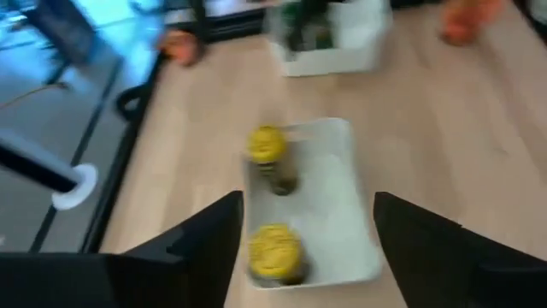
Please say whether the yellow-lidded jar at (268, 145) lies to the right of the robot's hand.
no

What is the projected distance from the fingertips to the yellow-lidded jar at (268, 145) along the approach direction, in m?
0.206m

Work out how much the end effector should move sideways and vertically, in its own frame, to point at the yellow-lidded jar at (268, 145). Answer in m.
0.019m left, then 0.040m down

